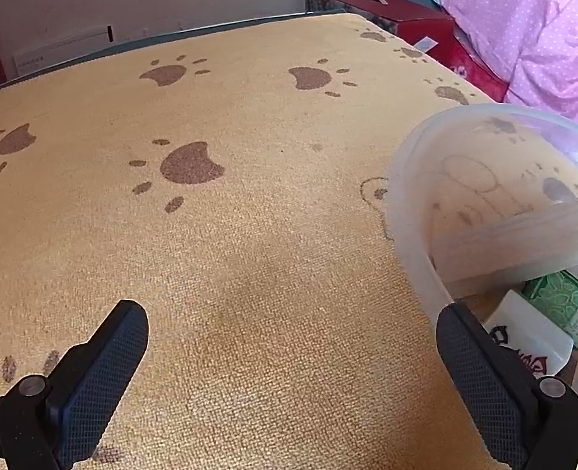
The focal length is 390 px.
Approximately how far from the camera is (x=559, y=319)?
14.2 centimetres

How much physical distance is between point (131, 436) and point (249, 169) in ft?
0.529

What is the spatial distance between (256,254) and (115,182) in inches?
4.11

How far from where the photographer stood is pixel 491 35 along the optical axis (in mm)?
982

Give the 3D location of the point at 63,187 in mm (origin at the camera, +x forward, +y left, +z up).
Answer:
(219, 145, 28)

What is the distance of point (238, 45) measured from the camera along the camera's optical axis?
0.358 meters

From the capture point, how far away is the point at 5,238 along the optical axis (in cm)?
19.1

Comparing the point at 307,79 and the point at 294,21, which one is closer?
the point at 307,79

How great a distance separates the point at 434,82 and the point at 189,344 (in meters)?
0.302

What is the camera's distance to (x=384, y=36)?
1.285ft

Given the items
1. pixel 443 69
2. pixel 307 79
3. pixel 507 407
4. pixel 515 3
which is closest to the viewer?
pixel 507 407

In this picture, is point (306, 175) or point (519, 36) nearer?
point (306, 175)

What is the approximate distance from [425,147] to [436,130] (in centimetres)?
2.0

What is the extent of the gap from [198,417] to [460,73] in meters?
1.384

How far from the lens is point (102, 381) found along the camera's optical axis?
0.082 meters

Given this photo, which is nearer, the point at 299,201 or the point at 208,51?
the point at 299,201

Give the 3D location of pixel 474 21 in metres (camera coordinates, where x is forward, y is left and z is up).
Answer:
(1.030, -0.612, 0.683)

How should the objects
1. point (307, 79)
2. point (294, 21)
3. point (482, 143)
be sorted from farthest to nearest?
point (294, 21), point (307, 79), point (482, 143)

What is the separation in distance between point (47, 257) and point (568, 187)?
340mm

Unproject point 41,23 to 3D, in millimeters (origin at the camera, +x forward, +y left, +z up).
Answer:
(1038, 902, 737)

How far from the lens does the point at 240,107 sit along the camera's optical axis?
10.92 inches

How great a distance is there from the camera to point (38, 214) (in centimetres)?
20.3

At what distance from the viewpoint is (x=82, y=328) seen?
15.9 centimetres
